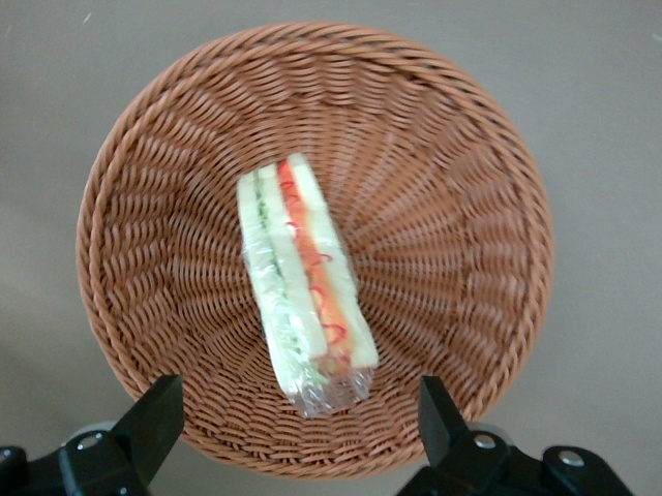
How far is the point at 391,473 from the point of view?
33.8cm

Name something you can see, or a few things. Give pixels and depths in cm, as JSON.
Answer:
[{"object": "sandwich", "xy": [304, 278], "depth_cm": 21.6}, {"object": "basket", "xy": [455, 186], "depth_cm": 27.3}]

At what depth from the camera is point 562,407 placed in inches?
12.56

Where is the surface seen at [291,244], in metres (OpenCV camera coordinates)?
(-0.024, -0.005, 0.223)

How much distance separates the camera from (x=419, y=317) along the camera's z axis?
0.300 metres

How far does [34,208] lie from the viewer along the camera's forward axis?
300 mm

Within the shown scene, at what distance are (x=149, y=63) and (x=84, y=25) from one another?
49mm

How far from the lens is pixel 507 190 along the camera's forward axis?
0.244 metres

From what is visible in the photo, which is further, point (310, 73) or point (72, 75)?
point (72, 75)

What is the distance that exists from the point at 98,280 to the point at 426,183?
22.3 centimetres

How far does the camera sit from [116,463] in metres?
0.096

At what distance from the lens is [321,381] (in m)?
0.206

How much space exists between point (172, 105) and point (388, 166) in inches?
5.62

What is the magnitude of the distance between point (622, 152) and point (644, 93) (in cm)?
3.9

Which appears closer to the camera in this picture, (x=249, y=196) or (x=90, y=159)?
(x=249, y=196)

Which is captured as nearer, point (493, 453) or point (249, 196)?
point (493, 453)

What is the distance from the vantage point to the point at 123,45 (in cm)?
27.4

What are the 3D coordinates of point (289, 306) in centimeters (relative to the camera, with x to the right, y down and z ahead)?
(-2.4, 2.8, 21.1)
